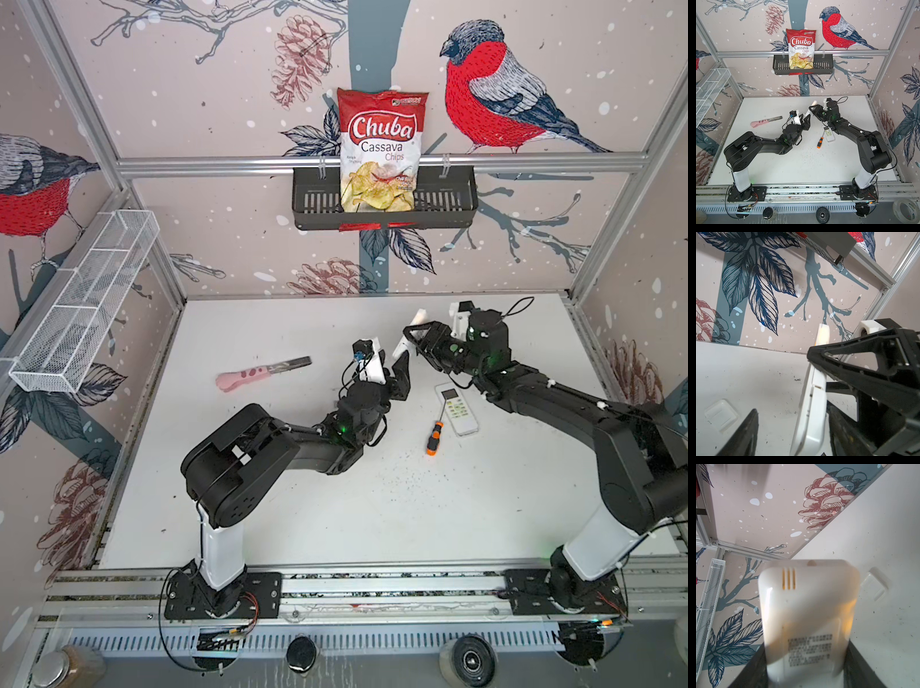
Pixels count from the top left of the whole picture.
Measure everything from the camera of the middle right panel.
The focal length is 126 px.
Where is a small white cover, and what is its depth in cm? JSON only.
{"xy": [721, 415], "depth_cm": 23.9}
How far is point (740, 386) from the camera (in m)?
0.309
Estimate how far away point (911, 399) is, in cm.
7.0
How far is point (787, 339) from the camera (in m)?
0.557
